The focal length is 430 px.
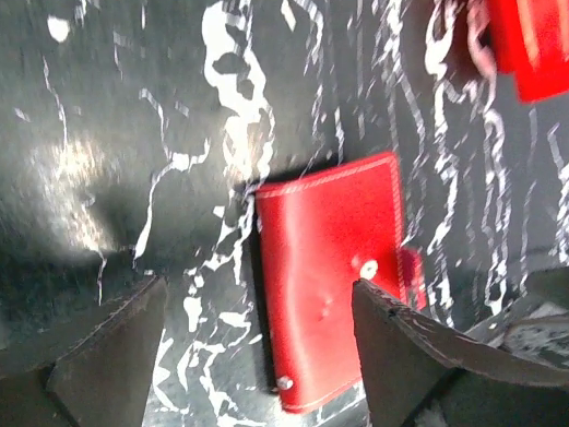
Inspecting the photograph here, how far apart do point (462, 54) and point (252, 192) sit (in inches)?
6.24

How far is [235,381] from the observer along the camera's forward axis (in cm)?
18.7

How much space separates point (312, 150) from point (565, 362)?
136 mm

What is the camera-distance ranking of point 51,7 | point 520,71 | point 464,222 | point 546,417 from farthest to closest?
point 464,222, point 520,71, point 51,7, point 546,417

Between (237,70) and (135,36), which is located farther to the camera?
(237,70)

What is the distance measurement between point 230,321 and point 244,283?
0.02 metres

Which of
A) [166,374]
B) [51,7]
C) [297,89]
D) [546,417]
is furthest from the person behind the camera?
[297,89]

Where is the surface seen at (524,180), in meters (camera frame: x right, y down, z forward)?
(0.170, -0.023, 0.311)

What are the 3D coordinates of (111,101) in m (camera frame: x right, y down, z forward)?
(-0.059, -0.039, 0.144)

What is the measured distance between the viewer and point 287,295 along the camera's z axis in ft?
0.59

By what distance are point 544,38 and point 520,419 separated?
23.3 centimetres

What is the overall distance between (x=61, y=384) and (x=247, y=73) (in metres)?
0.14

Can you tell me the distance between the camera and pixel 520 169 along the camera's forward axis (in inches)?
12.04

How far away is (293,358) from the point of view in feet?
0.61

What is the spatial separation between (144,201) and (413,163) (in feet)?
0.49

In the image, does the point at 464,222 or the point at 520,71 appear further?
the point at 464,222

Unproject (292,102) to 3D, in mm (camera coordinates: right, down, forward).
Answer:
(3, -48, 188)

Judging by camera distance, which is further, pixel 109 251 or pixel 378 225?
pixel 378 225

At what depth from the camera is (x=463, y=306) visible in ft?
0.94

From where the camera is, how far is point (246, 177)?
17.9cm

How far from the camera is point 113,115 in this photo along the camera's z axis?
145 millimetres

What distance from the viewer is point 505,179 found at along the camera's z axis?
29.5cm

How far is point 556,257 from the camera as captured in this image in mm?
357
